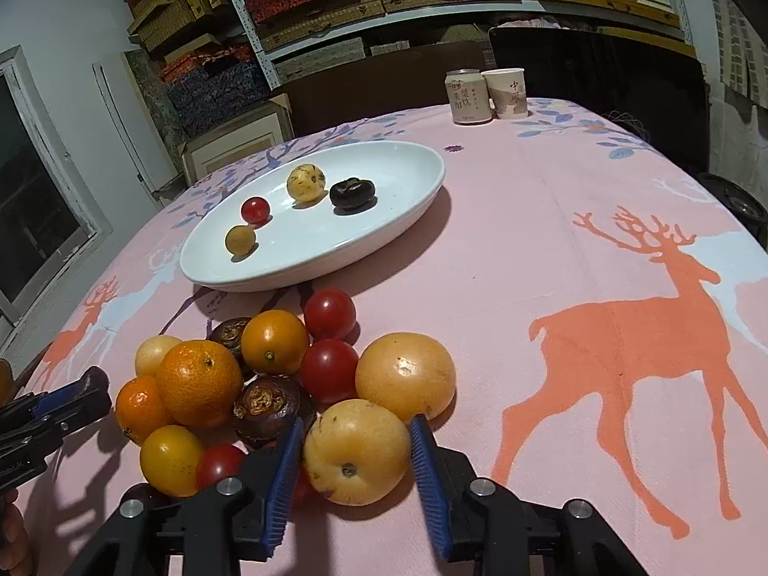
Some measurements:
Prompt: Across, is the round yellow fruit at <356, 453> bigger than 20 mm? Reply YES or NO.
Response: YES

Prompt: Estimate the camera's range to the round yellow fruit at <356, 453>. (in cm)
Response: 11.0 cm

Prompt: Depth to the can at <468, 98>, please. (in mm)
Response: 391 mm

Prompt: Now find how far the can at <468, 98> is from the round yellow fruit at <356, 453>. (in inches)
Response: 20.4 in

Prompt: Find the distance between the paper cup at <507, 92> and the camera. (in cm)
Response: 37.3 cm

